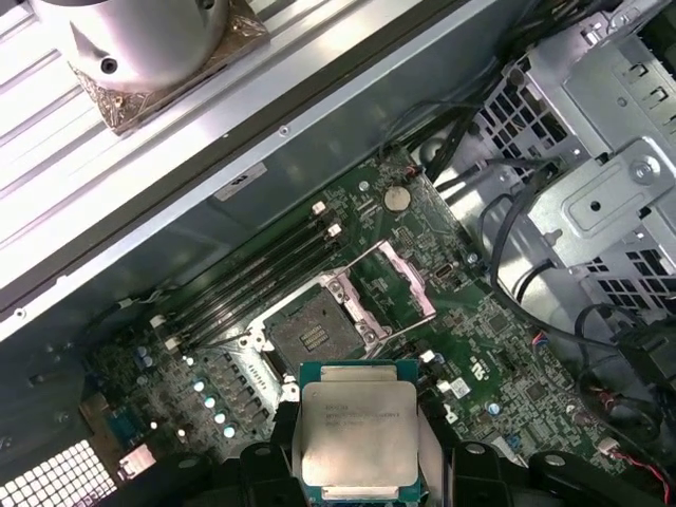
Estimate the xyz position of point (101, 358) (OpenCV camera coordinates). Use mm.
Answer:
(-182, 78, 324)

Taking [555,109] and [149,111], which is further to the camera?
[149,111]

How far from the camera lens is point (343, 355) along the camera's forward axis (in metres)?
0.32

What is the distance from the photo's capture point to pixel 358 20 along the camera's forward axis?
365mm

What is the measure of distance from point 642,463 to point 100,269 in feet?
1.20

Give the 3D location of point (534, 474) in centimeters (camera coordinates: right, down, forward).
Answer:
(5.0, 5.4, 10.4)

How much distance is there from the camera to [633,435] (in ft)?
1.00

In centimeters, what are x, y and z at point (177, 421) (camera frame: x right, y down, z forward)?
(-12.1, 12.5, 31.9)

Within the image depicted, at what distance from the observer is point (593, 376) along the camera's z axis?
32.6 centimetres

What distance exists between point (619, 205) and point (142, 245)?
0.26 metres

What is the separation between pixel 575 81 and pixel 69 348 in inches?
14.23

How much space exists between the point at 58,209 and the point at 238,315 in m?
0.19

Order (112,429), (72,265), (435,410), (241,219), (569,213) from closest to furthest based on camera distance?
(435,410) → (72,265) → (569,213) → (241,219) → (112,429)

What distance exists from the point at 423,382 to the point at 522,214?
14.1 centimetres

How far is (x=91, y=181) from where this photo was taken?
36.0 cm

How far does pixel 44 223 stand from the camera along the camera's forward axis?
0.36 m

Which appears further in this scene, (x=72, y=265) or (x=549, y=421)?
(x=549, y=421)

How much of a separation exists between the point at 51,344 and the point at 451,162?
12.45 inches

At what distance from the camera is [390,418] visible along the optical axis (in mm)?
154

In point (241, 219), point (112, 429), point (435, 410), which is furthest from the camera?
point (112, 429)

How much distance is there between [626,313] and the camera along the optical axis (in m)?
0.30

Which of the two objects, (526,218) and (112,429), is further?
(112,429)

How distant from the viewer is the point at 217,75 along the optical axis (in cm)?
36.4
